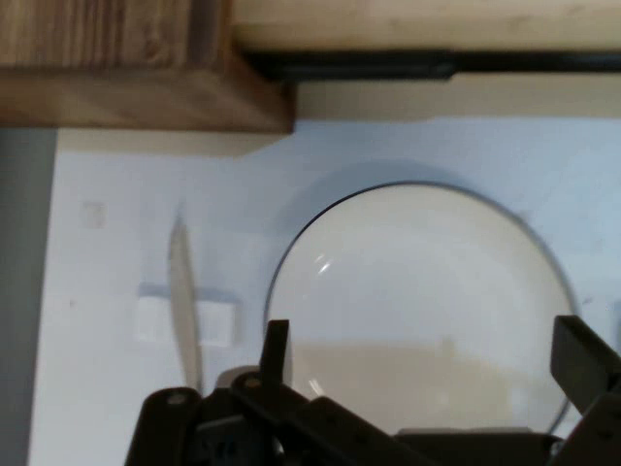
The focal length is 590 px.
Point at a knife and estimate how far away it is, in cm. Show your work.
Position in the image: (183, 296)
Edge pixels: (169, 303), (195, 300)
Size in pixels = √((195 - 169)² + (303 - 300)²) = 26 px
Physical size ≈ 1.9 cm
Depth = focal length · physical size / size in pixels = 590 · 1.9 / 26 = 43.1 cm
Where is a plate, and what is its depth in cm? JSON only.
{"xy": [417, 292], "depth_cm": 37.6}
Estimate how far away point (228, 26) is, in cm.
28.7
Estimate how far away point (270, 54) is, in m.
0.324
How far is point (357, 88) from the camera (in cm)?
40.1
